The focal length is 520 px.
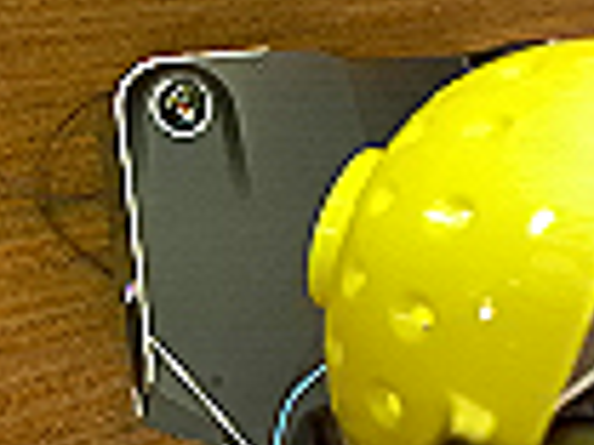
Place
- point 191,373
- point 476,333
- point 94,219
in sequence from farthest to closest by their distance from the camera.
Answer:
point 94,219, point 191,373, point 476,333

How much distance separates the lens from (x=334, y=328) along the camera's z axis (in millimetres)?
109

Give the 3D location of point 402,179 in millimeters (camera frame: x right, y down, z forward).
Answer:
(19, -8, 96)

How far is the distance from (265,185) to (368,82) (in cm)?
20.4

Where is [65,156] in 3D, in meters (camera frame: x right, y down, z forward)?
(-0.297, -0.085, 0.657)

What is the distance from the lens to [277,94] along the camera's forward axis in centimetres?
51.8

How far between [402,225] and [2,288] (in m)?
0.535

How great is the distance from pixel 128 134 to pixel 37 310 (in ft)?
0.653

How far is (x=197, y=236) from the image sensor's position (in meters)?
0.464

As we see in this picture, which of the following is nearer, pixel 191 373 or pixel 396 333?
pixel 396 333

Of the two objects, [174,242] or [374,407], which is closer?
[374,407]

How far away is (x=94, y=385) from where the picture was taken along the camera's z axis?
1.692ft

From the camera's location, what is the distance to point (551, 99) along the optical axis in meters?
0.084

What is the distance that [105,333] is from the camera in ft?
2.100

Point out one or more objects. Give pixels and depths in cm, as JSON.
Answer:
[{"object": "yellow bowl", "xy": [476, 259], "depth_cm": 8.4}]

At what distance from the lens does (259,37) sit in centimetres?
81.0

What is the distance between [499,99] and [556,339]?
40mm

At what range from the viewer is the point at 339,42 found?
87.9 centimetres
